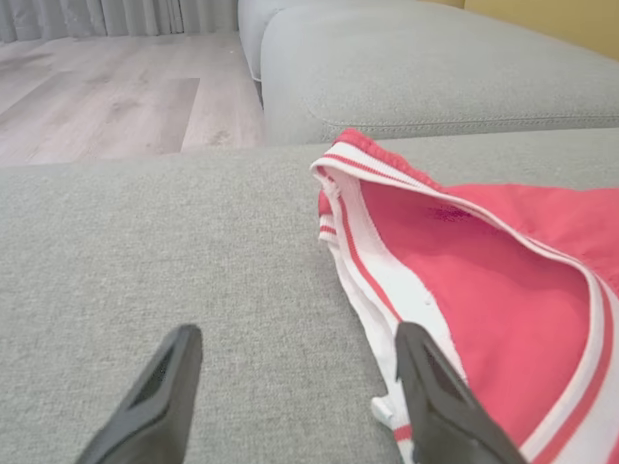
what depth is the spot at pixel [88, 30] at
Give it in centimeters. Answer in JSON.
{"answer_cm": 335.8}
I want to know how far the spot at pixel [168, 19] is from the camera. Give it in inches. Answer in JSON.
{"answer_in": 133.4}
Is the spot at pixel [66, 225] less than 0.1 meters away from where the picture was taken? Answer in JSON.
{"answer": false}
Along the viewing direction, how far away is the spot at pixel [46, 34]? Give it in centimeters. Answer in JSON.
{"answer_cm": 333.9}
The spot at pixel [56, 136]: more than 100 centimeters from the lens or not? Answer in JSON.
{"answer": true}
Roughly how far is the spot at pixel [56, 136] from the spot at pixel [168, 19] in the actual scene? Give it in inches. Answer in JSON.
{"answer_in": 81.4}
